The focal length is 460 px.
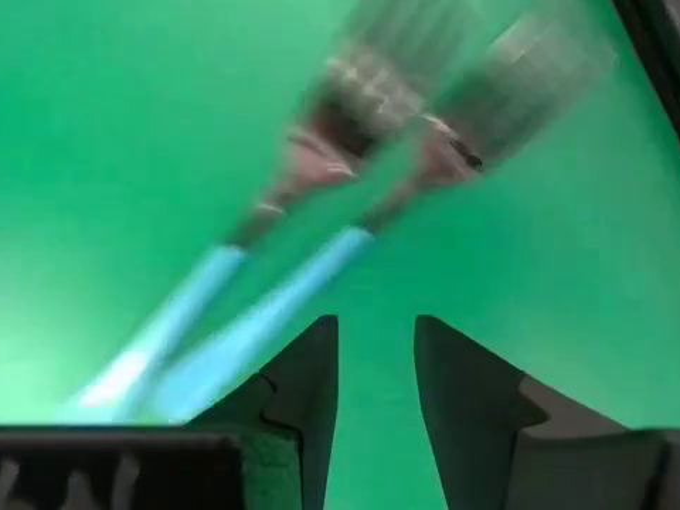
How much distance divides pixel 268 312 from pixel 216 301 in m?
0.020

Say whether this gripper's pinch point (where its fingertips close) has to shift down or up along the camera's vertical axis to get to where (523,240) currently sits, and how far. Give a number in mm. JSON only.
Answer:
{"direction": "up", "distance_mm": 24}

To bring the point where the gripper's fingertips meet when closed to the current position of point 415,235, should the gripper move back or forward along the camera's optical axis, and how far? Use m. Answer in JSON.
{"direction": "forward", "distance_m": 0.031}

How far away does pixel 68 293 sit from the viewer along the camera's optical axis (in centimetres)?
16.3

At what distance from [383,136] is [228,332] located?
0.264ft

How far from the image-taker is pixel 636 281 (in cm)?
13.0

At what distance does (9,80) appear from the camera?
157mm

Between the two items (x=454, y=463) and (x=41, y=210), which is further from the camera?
(x=41, y=210)

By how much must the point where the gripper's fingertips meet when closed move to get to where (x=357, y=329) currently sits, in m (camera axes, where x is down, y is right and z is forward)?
(0.004, -0.004, 0.038)

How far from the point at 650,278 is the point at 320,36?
0.118 metres

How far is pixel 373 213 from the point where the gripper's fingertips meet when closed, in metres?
0.045

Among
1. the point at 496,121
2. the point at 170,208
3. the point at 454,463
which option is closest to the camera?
the point at 454,463

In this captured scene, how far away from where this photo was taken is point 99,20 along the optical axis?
0.149 meters

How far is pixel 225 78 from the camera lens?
0.145 meters

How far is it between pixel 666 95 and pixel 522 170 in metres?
0.040

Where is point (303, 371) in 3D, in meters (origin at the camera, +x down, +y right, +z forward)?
(0.019, -0.006, 0.075)

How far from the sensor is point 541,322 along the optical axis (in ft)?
0.448

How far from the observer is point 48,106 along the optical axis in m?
0.156

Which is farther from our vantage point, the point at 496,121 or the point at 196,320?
the point at 196,320

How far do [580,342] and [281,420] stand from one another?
4.28 inches

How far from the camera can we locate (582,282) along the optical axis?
13.3cm

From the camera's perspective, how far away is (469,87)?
0.131 metres

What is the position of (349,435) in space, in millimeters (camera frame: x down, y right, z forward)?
(60, 3, 151)

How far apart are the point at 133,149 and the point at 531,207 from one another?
128 mm

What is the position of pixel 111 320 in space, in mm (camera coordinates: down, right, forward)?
(23, -81, 161)

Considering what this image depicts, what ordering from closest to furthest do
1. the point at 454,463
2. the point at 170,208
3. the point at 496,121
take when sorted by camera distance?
the point at 454,463
the point at 496,121
the point at 170,208

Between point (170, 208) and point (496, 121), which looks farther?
point (170, 208)
